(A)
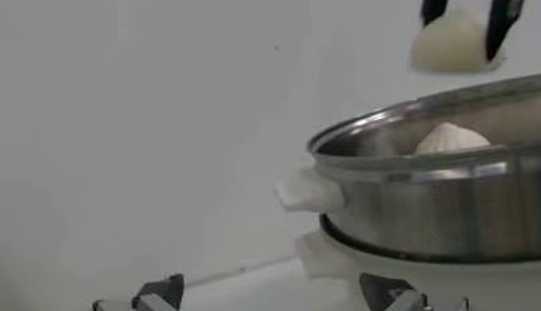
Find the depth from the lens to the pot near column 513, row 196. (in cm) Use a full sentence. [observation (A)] Seen from the camera, the pot near column 513, row 196 lies at a depth of 25 centimeters.
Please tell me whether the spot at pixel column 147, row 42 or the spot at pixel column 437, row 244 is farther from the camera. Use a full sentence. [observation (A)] Between the spot at pixel column 147, row 42 and the spot at pixel column 437, row 244, the more distant from the lens is the spot at pixel column 147, row 42.
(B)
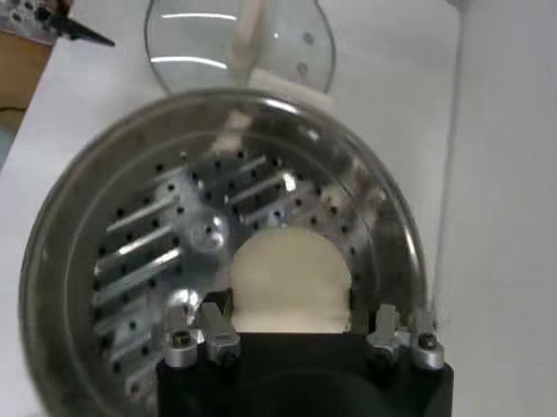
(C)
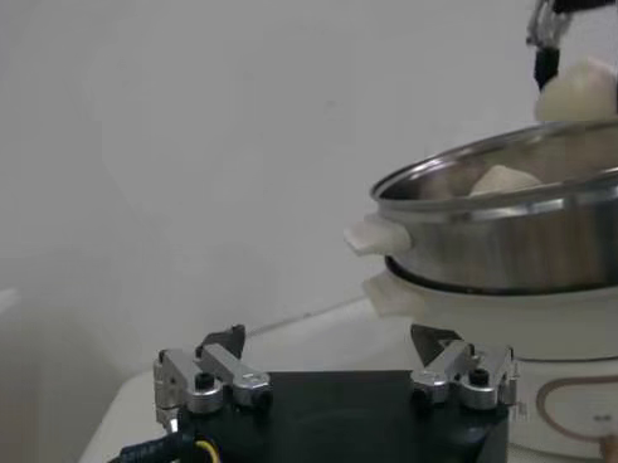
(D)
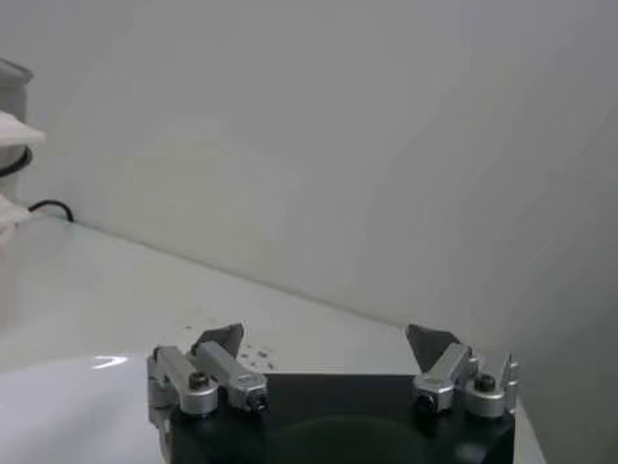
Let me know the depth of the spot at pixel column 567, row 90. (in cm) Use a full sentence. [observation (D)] The distance from the camera to the spot at pixel column 567, row 90 is 45 centimeters.
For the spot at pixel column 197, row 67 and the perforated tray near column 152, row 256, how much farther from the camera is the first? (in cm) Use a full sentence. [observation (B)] The distance from the camera to the spot at pixel column 197, row 67 exceeds that to the perforated tray near column 152, row 256 by 20 centimeters.
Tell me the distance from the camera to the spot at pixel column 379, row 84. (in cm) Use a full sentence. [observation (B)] Looking through the camera, the spot at pixel column 379, row 84 is about 59 centimeters away.
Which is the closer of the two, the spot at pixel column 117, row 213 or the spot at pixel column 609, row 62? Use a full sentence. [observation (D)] Of the spot at pixel column 117, row 213 and the spot at pixel column 609, row 62, the camera is closer to the spot at pixel column 609, row 62.
